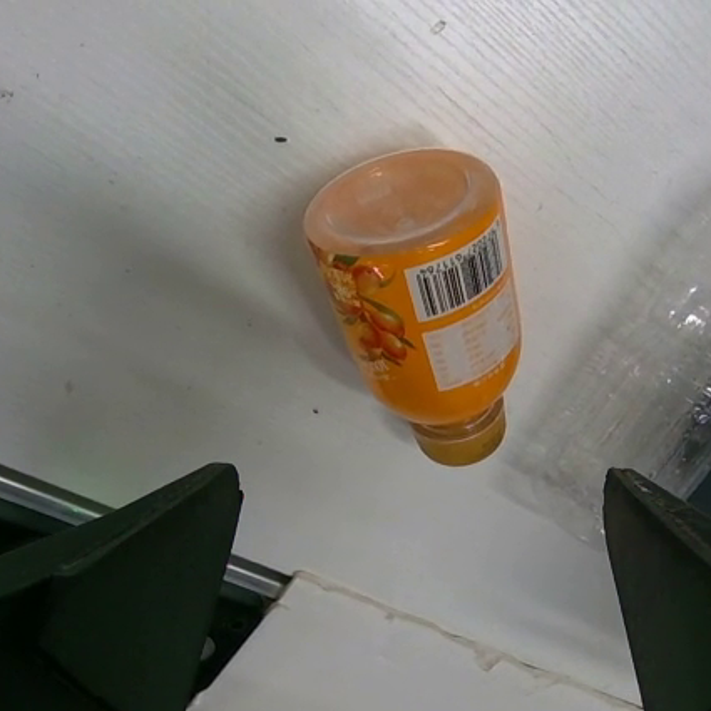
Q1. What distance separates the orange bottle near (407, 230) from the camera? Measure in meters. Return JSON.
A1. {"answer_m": 0.192}

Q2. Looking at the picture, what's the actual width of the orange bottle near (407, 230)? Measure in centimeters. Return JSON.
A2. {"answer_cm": 5.6}

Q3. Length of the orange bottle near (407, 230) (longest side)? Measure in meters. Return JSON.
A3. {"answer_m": 0.119}

